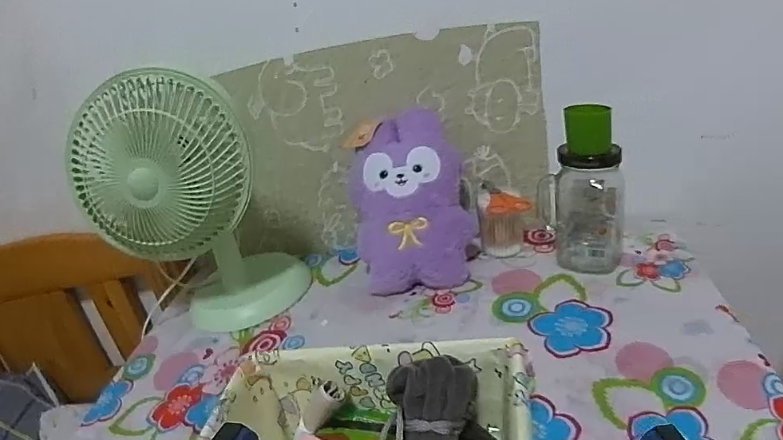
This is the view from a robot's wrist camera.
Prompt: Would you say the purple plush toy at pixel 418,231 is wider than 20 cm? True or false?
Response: false

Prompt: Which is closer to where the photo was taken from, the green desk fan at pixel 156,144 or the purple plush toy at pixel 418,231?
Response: the green desk fan

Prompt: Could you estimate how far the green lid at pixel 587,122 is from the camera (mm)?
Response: 471 mm

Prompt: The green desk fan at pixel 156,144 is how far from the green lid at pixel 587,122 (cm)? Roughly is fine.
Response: 43 cm

